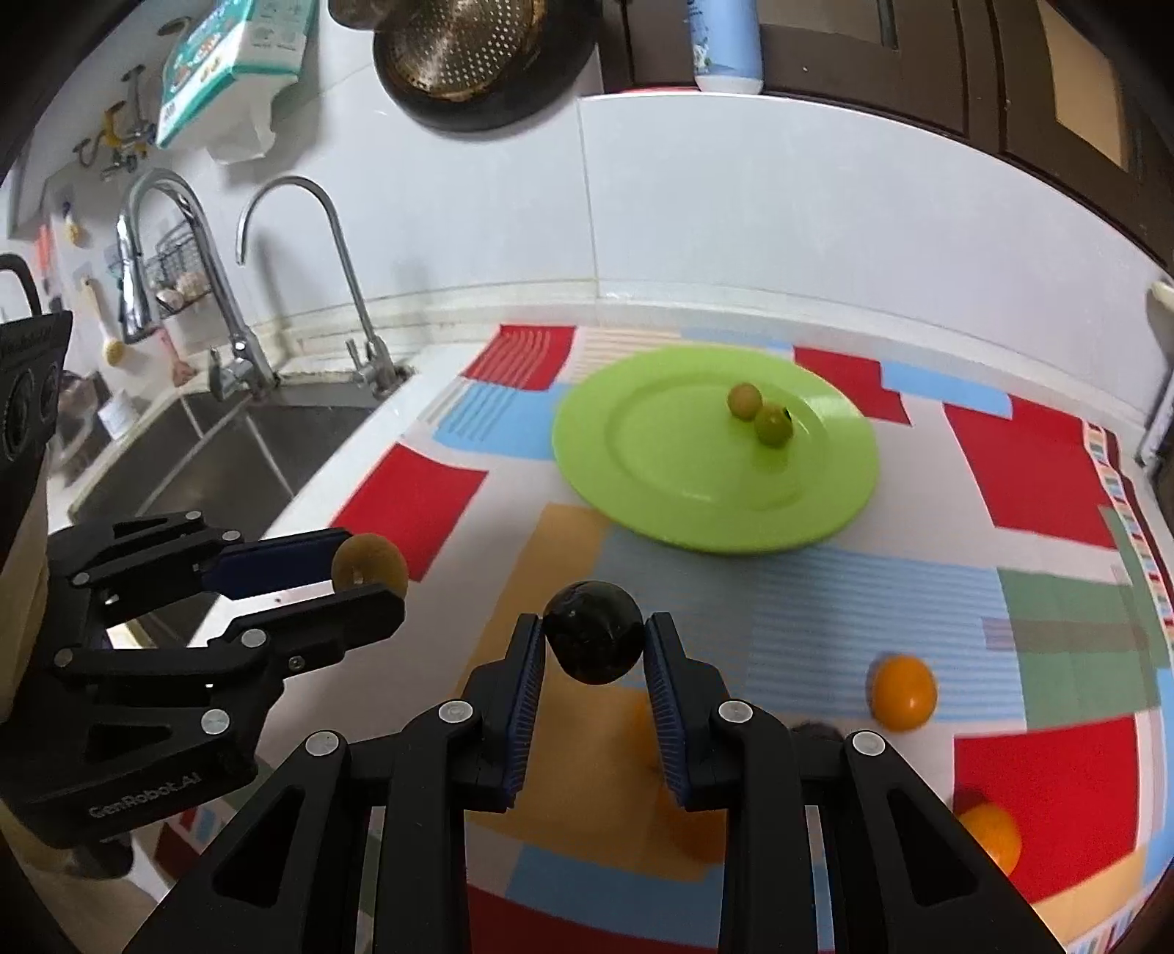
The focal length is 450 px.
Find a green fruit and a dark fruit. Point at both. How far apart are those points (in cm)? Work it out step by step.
Green fruit: at (772, 422), depth ≈ 27.2 cm
Dark fruit: at (593, 627), depth ≈ 11.0 cm
Gap across the image ≈ 14.2 cm
Depth gap = 27.2 - 11.0 = 16.2 cm
Straight-line distance = √(gap across the image² + depth gap²) = √(14.2² + 16.2²) = 21.5 cm
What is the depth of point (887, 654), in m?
0.179
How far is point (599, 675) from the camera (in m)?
0.113
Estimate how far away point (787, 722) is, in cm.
16.6
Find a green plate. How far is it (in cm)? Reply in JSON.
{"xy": [650, 445], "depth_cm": 29.7}
